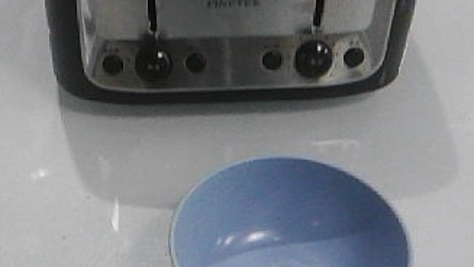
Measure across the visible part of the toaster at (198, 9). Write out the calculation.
Physical span: about 24.9 cm
Endpoints: (47, 9), (412, 9)
Apparent span = 412 - 47 = 365 px
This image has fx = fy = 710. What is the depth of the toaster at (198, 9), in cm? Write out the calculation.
Distance = focal length * physical span / apparent span = 710 * 24.9 / 365 = 48.4 cm
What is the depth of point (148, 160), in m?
0.512
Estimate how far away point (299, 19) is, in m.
0.494
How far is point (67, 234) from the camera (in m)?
0.468
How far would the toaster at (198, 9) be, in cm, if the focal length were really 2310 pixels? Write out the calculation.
Distance = focal length * physical span / apparent span = 2310 * 24.9 / 365 = 157.6 cm
